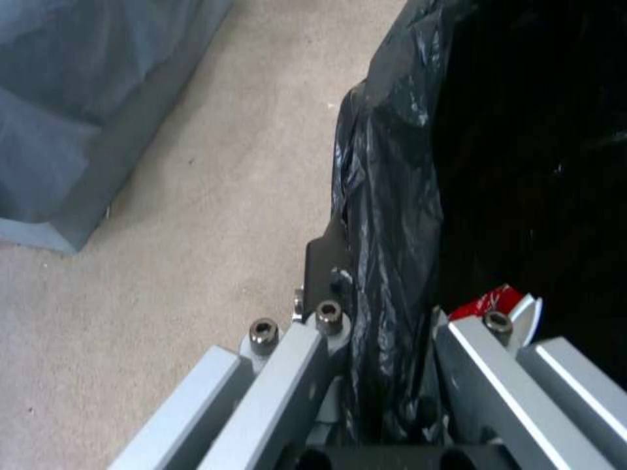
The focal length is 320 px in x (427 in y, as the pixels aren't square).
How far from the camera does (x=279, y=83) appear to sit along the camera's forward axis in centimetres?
74.4

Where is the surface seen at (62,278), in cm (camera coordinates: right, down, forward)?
(-44.7, 5.2, 56.9)

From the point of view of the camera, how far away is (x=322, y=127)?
64.8 cm

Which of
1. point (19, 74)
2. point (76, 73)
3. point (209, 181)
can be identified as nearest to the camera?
point (19, 74)

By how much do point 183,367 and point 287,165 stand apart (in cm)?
31.8

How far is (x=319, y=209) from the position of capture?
21.61 inches

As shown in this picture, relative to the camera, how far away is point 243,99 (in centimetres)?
73.9

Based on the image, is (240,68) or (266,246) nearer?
(266,246)

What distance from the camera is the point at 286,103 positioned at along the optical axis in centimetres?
70.4

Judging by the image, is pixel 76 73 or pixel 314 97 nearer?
pixel 76 73

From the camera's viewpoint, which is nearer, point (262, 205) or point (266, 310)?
point (266, 310)

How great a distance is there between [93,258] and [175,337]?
9.26 inches

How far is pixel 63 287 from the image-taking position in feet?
1.832

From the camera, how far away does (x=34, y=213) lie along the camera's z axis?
46.8 centimetres

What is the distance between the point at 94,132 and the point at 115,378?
287mm

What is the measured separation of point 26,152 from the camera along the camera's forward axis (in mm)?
428

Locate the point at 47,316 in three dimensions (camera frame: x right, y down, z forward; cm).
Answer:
(-44.4, 9.6, 53.4)

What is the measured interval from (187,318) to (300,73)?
19.25 inches

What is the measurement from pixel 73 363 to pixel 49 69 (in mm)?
322

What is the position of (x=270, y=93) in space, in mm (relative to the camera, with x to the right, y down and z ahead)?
(-98, -249, 733)

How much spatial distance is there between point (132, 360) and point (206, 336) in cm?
11.2

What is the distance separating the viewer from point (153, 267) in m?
0.547

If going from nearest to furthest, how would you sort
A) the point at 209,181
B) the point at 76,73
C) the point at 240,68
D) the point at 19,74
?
the point at 19,74
the point at 76,73
the point at 209,181
the point at 240,68
